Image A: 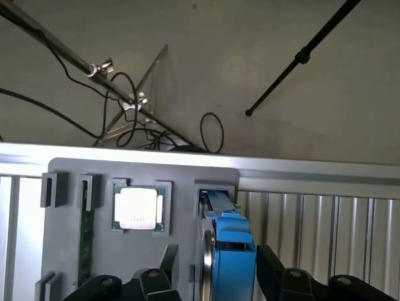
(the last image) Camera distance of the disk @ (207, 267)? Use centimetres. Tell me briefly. Measured from the camera, the disk @ (207, 267) is 12.7 centimetres away.
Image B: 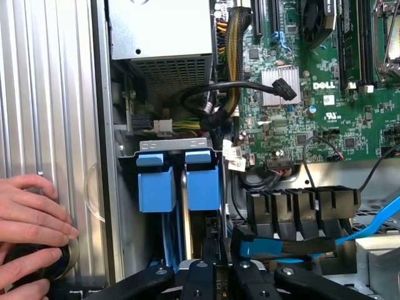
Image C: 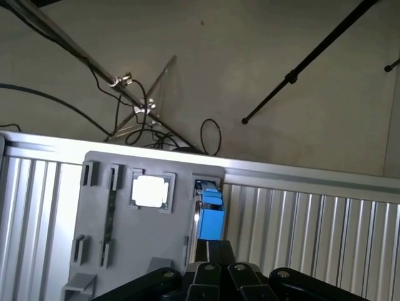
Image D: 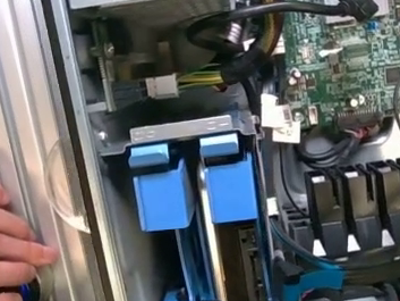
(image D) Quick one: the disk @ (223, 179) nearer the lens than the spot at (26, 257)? Yes
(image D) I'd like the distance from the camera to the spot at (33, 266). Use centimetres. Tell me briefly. The depth at the spot at (33, 266) is 36.5 centimetres.
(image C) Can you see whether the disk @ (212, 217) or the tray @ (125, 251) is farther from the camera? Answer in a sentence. Measured from the camera, the farther of the disk @ (212, 217) and the tray @ (125, 251) is the tray.
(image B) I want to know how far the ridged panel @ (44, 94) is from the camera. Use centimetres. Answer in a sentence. The camera is separated from the ridged panel @ (44, 94) by 32.6 centimetres.
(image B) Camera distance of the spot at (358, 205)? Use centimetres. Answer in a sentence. In camera coordinates, the spot at (358, 205) has a depth of 22.4 centimetres.
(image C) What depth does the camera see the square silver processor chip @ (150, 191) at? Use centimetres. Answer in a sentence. Relative to the camera, the square silver processor chip @ (150, 191) sits at a depth of 34.7 centimetres.
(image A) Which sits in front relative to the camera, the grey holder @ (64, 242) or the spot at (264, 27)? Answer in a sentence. Weighing the grey holder @ (64, 242) against the spot at (264, 27) for camera distance, the nearer is the grey holder @ (64, 242).
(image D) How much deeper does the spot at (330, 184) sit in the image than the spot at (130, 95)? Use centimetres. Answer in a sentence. The depth of the spot at (330, 184) exceeds that of the spot at (130, 95) by 5.1 centimetres.
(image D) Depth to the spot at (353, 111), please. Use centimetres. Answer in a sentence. The distance from the camera to the spot at (353, 111) is 32.2 centimetres.
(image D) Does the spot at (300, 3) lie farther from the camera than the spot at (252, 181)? Yes
